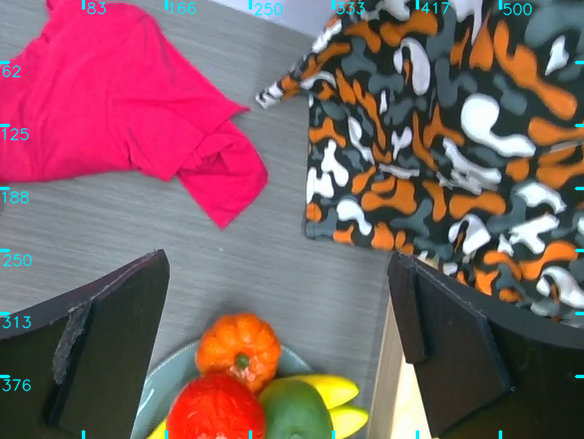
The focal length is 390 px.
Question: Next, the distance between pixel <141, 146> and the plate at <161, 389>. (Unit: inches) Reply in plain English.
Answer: The plate at <161, 389> lies at a distance from pixel <141, 146> of about 9.9 in.

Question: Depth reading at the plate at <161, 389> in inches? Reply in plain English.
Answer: The plate at <161, 389> sits 15.0 in from the camera.

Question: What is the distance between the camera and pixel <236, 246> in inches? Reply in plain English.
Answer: The z-distance from the camera to pixel <236, 246> is 17.8 in.

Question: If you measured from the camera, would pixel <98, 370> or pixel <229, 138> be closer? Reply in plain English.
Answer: Checking pixel <98, 370> against pixel <229, 138>, the one with less depth is pixel <98, 370>.

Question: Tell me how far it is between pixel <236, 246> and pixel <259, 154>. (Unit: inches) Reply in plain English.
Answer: The straight-line distance between pixel <236, 246> and pixel <259, 154> is 4.7 in.

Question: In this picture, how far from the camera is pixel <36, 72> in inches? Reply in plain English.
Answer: The picture puts pixel <36, 72> at a depth of 16.7 in.

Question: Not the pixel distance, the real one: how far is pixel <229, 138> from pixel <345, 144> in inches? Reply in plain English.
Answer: The real-world distance between pixel <229, 138> and pixel <345, 144> is approximately 6.1 in.

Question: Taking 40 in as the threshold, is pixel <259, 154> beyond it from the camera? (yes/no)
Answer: No.

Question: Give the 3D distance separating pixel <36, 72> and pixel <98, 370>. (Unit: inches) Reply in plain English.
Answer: Measured point to point, pixel <36, 72> and pixel <98, 370> are 17.7 in apart.

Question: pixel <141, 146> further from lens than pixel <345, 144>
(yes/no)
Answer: No.

